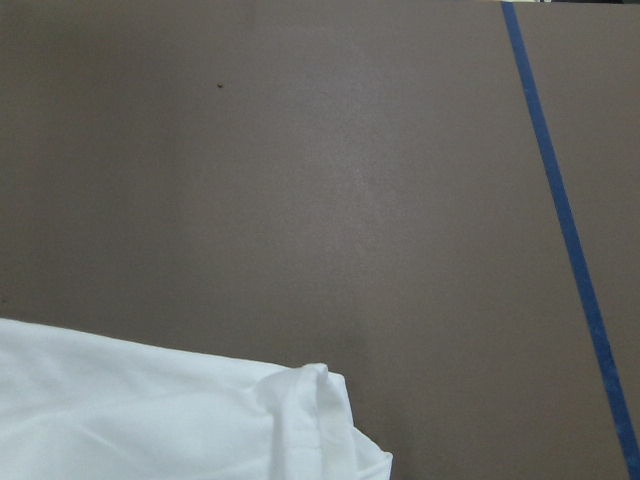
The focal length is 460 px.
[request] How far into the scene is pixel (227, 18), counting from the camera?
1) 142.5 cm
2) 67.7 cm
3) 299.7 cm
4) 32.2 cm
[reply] 4
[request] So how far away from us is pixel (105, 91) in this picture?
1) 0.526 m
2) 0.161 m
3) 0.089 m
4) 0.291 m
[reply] 4
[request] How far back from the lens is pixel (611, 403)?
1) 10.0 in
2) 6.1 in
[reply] 1
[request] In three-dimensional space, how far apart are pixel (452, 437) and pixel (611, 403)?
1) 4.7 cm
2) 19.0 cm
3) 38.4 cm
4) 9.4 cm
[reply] 4
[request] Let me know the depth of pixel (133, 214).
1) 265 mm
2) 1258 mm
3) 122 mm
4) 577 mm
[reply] 1
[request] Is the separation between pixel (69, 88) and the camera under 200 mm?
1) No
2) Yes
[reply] 1
